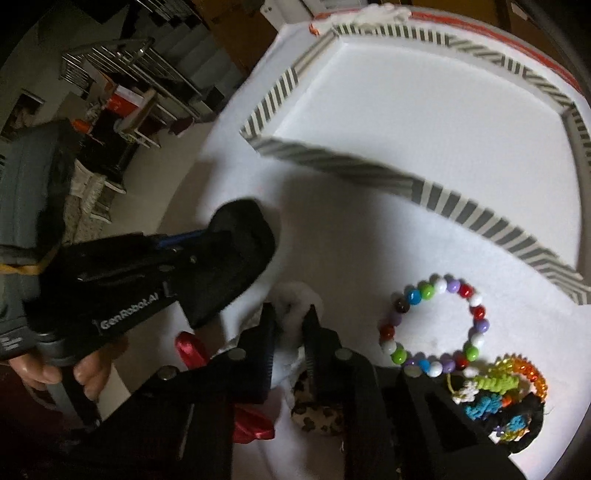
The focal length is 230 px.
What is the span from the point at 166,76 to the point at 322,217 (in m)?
2.347

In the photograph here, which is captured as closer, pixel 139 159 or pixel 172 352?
pixel 172 352

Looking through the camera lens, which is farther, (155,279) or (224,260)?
(224,260)

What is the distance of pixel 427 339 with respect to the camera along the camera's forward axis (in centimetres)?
11.0

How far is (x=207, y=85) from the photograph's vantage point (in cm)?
168.5

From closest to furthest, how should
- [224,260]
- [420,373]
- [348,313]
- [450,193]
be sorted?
[420,373] < [450,193] < [348,313] < [224,260]

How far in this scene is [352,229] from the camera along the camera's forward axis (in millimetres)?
149

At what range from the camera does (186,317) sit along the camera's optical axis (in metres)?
0.162

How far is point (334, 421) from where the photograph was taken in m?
0.086

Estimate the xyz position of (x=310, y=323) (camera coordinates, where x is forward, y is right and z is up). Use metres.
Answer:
(0.102, 0.012, -0.033)

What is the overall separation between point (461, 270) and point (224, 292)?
0.160 m

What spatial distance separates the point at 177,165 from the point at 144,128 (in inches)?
49.58

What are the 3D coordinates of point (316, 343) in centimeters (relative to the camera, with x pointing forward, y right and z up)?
(8.7, 1.3, -3.7)

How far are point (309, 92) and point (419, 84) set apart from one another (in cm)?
11.8

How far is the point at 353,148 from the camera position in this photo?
162 mm

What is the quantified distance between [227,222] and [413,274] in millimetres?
133

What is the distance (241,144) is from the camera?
0.731 feet

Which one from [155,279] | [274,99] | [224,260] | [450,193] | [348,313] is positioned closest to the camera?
[450,193]

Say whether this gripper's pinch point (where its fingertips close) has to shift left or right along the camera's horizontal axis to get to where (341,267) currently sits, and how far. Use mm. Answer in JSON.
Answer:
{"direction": "right", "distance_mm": 36}

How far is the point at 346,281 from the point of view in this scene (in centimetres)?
14.2

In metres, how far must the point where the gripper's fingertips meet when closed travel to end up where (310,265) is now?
0.042

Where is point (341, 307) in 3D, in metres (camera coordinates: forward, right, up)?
(0.140, 0.036, -0.035)

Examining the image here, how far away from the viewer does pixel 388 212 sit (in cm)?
14.0

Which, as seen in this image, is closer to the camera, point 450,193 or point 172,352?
point 450,193

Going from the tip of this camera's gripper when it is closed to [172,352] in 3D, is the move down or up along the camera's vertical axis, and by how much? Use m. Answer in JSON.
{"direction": "down", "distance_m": 0.067}

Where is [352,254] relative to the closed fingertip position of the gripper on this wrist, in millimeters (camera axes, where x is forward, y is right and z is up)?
(16, 43, 35)

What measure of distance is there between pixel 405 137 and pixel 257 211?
0.132 metres
